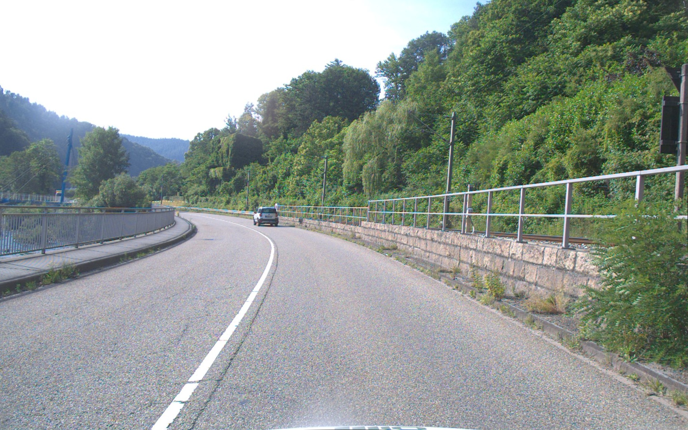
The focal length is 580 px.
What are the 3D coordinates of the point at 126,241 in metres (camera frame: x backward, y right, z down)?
(-22.20, -8.57, 1.09)

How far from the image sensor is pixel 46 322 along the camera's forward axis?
7699 mm

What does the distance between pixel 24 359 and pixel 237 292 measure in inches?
206

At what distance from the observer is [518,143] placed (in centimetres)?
3849

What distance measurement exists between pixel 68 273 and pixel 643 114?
22.0 meters

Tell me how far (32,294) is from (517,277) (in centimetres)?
863

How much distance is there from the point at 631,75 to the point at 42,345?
32289 mm

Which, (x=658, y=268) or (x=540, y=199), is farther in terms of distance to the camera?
(x=540, y=199)

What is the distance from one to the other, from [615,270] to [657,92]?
70.1 feet

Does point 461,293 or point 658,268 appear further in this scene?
point 461,293

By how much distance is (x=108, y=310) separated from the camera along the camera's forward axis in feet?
28.1

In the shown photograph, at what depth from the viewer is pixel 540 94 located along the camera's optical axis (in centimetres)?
4548

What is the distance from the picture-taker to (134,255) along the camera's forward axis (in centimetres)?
1838

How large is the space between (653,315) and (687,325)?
378mm

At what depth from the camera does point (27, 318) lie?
25.6 ft

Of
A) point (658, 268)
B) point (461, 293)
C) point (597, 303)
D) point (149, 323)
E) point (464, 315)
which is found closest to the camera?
point (658, 268)

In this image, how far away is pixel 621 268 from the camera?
6.60m

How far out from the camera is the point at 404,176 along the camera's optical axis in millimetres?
59058

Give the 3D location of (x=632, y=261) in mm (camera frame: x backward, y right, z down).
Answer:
(-6198, 3036, 504)

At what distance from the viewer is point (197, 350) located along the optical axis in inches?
246

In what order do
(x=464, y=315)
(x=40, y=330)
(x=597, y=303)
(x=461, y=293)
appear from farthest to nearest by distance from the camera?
(x=461, y=293) → (x=464, y=315) → (x=40, y=330) → (x=597, y=303)

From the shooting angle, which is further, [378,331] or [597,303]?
[378,331]

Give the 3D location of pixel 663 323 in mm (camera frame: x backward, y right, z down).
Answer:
(-5908, 3200, 1091)
